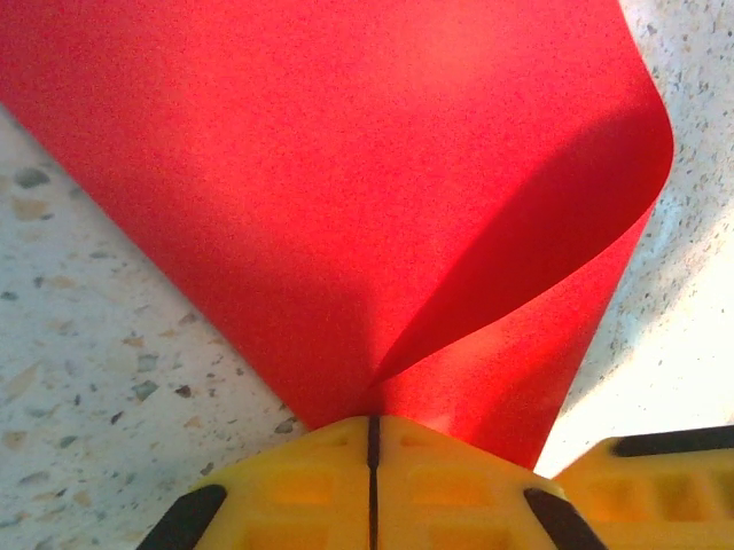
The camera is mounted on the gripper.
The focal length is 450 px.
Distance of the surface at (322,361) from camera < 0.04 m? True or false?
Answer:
False.
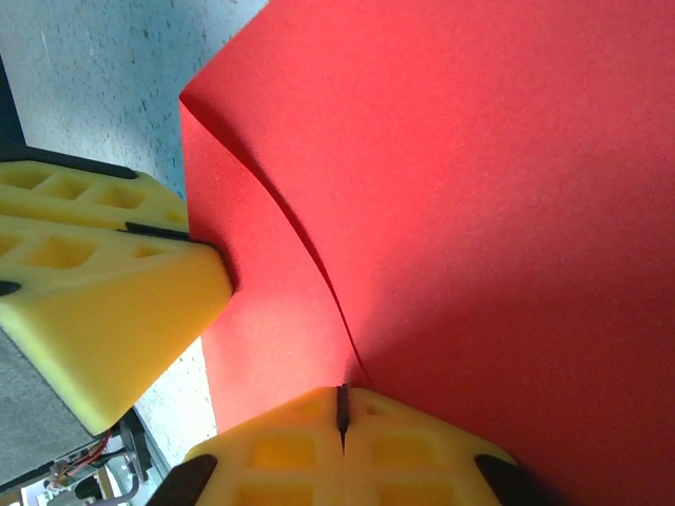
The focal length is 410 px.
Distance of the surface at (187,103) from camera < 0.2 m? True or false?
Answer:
True.
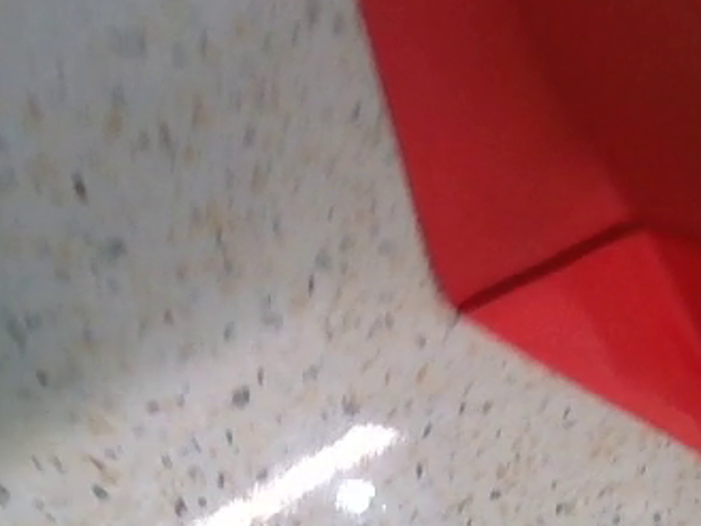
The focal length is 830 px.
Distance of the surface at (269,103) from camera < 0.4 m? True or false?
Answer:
True.
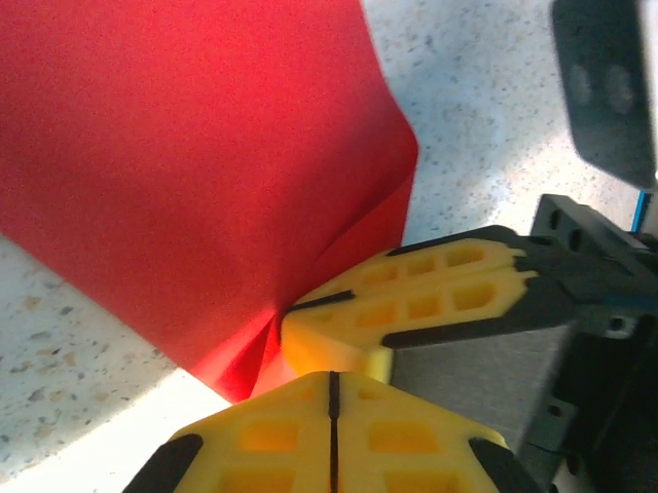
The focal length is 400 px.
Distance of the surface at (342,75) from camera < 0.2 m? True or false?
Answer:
True.
